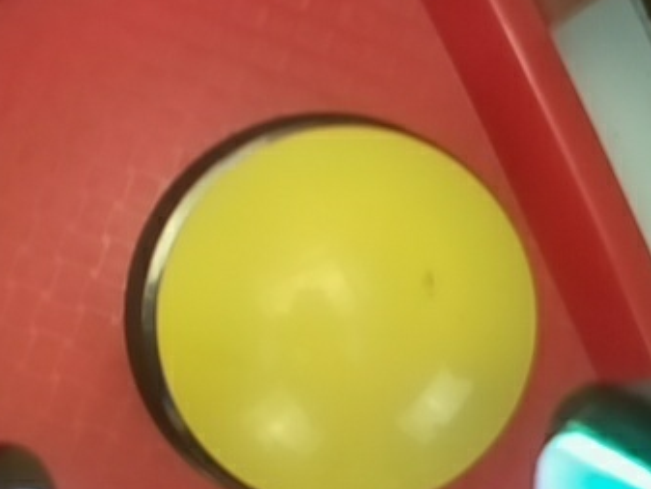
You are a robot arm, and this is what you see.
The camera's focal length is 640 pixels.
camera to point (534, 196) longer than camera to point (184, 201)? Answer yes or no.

Yes.

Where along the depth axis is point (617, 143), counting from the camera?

0.165 m.

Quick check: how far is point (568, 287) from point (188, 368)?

0.094 m.

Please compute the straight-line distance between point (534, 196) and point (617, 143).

0.034 m.

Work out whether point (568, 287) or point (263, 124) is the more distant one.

Point (568, 287).

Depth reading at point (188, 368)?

0.107 m.

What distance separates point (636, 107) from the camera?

0.166 m.

